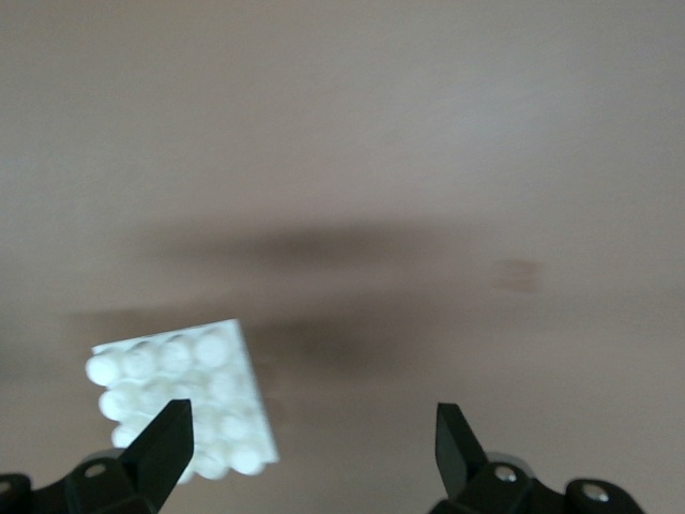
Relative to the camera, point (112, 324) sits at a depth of 34.3 centimetres.
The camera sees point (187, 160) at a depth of 30.6 centimetres.
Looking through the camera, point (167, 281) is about 32.8 centimetres away.
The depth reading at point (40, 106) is 31.2 centimetres.
